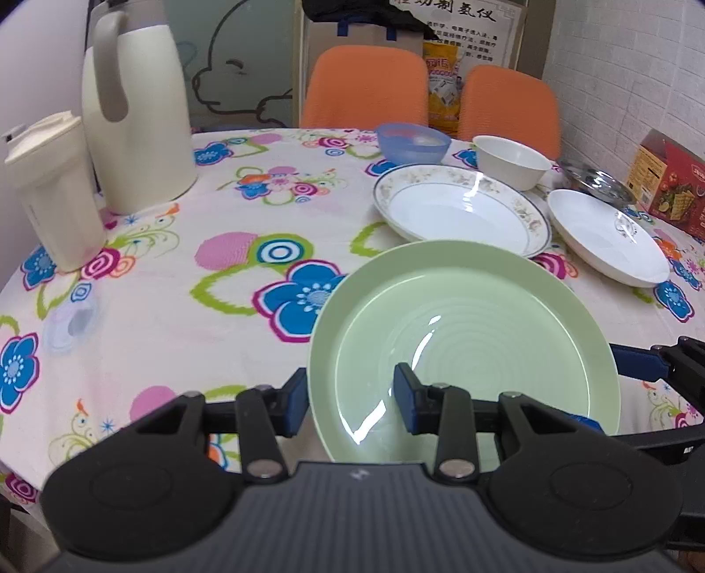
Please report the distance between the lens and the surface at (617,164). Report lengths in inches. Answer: 29.4 in
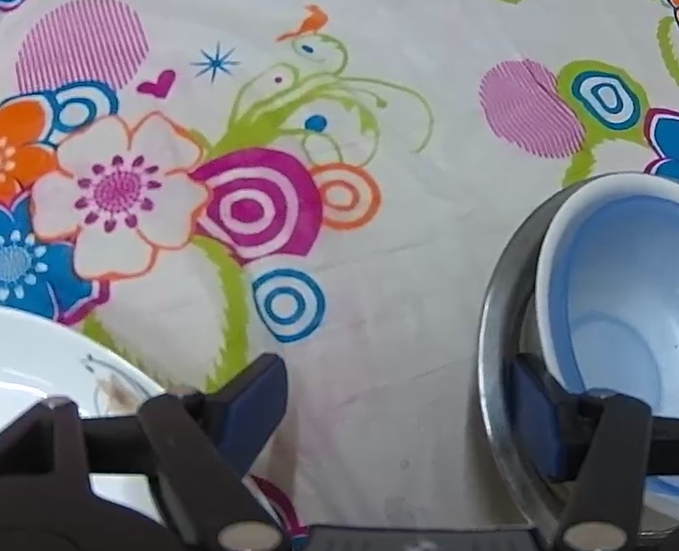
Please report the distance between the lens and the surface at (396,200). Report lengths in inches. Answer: 8.8 in
